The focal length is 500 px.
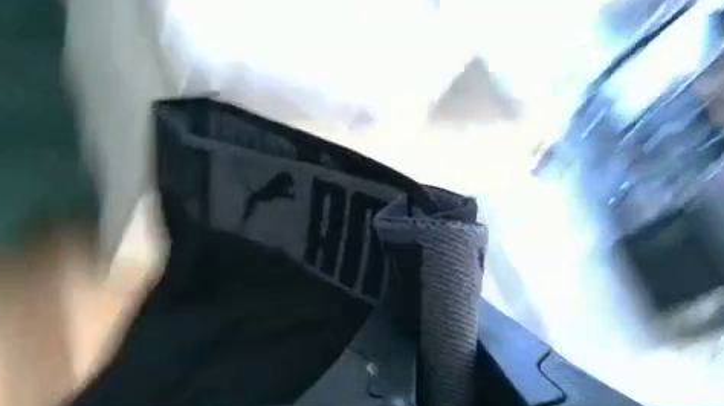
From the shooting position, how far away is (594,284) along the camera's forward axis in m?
2.468

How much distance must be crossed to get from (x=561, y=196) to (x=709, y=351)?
4.398 ft

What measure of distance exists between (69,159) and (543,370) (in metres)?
0.354

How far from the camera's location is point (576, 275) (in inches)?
95.16

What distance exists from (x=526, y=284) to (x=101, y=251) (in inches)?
79.83

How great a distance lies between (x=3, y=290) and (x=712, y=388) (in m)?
3.320

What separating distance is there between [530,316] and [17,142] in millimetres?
2016

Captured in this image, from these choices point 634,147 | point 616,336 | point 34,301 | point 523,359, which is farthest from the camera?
point 634,147

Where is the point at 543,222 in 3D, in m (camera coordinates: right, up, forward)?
(0.941, -0.099, 2.504)

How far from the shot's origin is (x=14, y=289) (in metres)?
0.324

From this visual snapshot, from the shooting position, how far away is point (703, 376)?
2.611m

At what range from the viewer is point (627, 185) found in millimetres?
3114

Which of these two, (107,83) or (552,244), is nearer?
(107,83)

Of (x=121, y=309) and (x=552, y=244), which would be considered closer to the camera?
(x=121, y=309)

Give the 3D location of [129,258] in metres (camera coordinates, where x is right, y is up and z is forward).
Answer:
(-0.163, -0.040, 0.358)

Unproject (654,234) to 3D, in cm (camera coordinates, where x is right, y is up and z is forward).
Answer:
(159.5, -16.9, 257.1)

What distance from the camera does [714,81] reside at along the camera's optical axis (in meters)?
2.681

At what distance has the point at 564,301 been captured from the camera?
223.6cm

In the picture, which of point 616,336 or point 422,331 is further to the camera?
point 616,336

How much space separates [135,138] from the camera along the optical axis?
0.317 meters

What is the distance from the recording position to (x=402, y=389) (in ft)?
0.202

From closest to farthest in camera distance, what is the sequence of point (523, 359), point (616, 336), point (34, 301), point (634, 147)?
point (523, 359) → point (34, 301) → point (616, 336) → point (634, 147)

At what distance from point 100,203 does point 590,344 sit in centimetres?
228.5
